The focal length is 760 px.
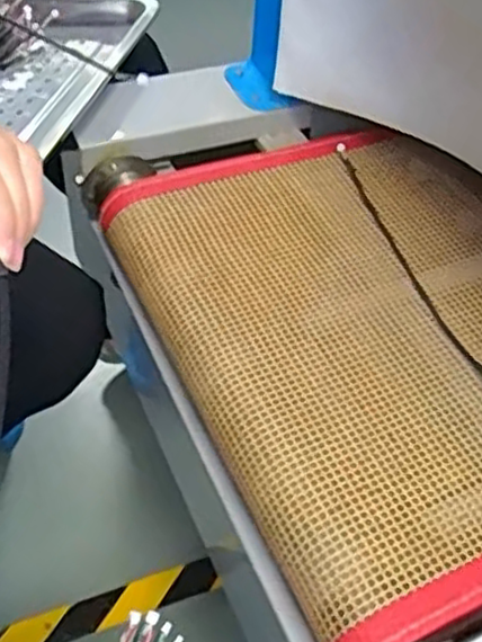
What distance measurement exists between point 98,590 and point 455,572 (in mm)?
683

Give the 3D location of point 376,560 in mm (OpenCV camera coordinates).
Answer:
(74, 130, 412)

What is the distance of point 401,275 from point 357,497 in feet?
0.597

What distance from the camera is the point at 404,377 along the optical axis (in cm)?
50.5

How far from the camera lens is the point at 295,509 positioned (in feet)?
1.430

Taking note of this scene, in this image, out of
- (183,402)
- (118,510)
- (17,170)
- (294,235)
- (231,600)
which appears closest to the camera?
(17,170)

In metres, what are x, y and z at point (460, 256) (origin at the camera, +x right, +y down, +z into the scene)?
(0.165, -0.049, 0.563)

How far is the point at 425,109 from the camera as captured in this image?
0.551 m

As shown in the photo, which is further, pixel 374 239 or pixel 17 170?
pixel 374 239

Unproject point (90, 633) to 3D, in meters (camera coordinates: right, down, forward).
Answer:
(-0.182, 0.381, 0.957)

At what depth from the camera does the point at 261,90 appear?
68.5 cm

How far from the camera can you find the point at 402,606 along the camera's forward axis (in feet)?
1.292

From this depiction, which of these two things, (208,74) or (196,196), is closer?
(196,196)

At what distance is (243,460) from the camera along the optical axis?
0.469 metres

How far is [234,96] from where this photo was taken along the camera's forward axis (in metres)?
0.686

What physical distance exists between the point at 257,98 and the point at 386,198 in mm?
158

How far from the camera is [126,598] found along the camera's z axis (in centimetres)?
96.9

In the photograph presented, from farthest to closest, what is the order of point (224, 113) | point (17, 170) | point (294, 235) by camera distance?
point (224, 113) > point (294, 235) > point (17, 170)

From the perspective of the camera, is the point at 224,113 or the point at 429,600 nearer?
the point at 429,600

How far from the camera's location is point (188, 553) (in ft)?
3.190

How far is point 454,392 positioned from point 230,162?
0.898ft

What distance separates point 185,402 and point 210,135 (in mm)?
257
